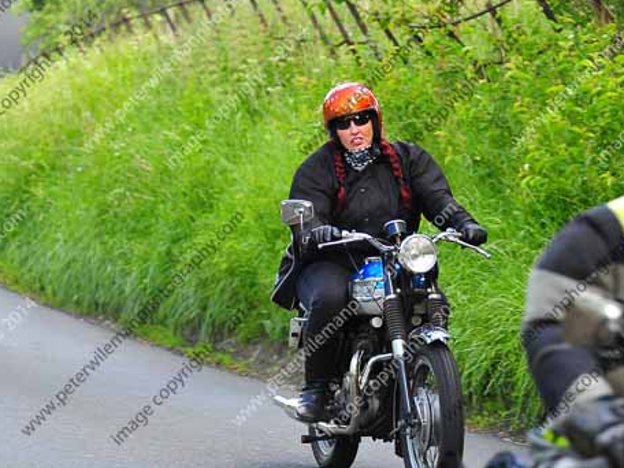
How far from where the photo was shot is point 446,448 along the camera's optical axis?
1652cm

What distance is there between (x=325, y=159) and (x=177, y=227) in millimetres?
15650

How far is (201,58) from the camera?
44.4 m

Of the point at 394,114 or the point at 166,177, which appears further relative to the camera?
the point at 166,177

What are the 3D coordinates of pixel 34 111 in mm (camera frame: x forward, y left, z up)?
(49339, 3632, 1605)

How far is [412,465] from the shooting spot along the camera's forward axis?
17487mm

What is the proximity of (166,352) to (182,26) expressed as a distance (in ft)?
66.4

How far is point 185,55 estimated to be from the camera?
149 feet

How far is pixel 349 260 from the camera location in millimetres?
18953

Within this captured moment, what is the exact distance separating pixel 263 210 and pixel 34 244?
9394 mm

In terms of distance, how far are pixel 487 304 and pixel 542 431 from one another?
1410 centimetres

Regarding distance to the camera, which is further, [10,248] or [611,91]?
[10,248]

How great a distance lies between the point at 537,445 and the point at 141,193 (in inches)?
1131

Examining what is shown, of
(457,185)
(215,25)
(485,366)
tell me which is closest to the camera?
(485,366)

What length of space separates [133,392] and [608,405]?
58.9 ft

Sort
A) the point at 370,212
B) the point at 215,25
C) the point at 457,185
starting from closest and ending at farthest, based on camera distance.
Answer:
the point at 370,212 < the point at 457,185 < the point at 215,25

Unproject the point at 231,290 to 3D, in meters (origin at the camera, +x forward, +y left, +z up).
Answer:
(30.78, 0.65, -0.46)

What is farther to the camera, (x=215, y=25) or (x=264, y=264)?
(x=215, y=25)

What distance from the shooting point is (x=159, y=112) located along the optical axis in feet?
138

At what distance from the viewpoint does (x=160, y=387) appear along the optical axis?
2638 centimetres

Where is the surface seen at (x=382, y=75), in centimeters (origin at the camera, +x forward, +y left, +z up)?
(3196, -60, 134)

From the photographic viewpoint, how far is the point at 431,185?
1899cm

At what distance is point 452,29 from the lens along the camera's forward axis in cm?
3075
